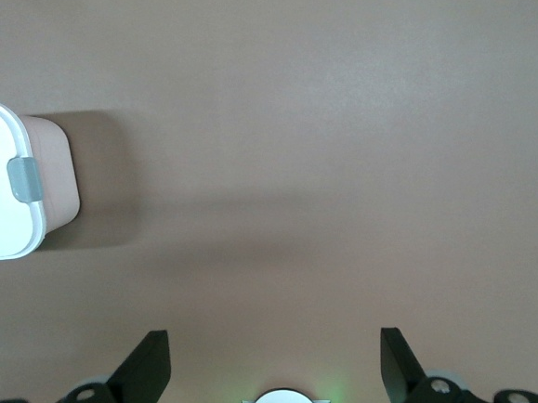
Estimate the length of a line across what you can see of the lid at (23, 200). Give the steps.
True size ~ 19.8 cm
Opposite edges: (23, 125), (23, 255)
Size in the image = 255 - 125 = 130 px
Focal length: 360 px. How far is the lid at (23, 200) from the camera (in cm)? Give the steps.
Distance from the camera = focal length * true size / size in the image = 360 * 19.8 / 130 = 54.8 cm
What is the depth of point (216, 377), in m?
0.749
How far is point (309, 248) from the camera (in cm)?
68.5
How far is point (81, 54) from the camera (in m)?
0.627
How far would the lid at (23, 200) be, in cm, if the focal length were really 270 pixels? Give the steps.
Distance from the camera = focal length * true size / size in the image = 270 * 19.8 / 130 = 41.1 cm
